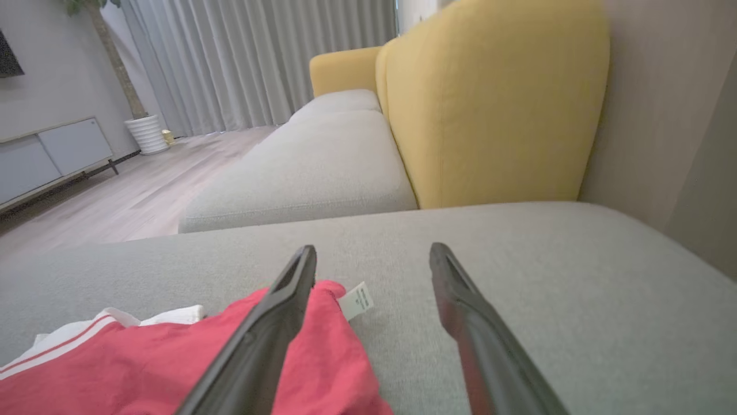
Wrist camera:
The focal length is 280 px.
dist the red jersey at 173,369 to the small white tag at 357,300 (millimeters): 143
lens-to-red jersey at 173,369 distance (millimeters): 187
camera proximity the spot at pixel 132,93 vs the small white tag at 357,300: small white tag at 357,300
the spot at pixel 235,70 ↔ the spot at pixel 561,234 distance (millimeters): 4003
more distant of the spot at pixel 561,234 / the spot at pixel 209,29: spot at pixel 209,29
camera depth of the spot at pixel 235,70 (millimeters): 3343
